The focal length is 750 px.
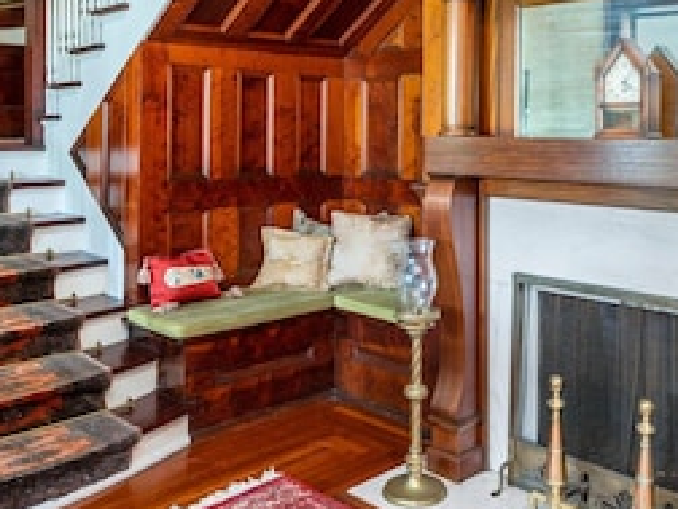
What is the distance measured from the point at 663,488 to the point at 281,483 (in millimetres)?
1363

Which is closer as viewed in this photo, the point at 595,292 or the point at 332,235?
the point at 595,292

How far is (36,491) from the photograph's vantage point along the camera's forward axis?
2.88m

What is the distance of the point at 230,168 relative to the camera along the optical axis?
3809 mm

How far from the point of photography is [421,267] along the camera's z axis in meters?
2.70

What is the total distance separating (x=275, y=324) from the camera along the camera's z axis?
3.68 metres

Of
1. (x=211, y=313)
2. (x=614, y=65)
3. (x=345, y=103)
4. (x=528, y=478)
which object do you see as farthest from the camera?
(x=345, y=103)

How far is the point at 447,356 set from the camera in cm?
296

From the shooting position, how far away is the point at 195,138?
3.69m

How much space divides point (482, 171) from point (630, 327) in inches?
28.4

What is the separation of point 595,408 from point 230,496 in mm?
1327

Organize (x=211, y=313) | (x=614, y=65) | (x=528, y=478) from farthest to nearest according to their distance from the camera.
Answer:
(x=211, y=313) > (x=528, y=478) > (x=614, y=65)

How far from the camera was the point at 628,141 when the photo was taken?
7.05ft

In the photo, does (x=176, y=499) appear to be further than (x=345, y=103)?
No

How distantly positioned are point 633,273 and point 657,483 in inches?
26.1

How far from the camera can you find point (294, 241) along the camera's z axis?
12.7ft

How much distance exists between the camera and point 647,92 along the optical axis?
2.24 metres

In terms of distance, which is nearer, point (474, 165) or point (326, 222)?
point (474, 165)

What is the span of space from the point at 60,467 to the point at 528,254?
70.5 inches

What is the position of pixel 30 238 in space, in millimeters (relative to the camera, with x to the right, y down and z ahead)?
(-1449, -114, 3924)

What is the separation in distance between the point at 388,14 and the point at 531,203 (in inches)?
61.4

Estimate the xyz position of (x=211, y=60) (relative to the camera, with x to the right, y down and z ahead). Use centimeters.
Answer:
(-60, -95, 364)

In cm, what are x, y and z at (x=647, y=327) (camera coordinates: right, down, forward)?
(101, 23, 238)
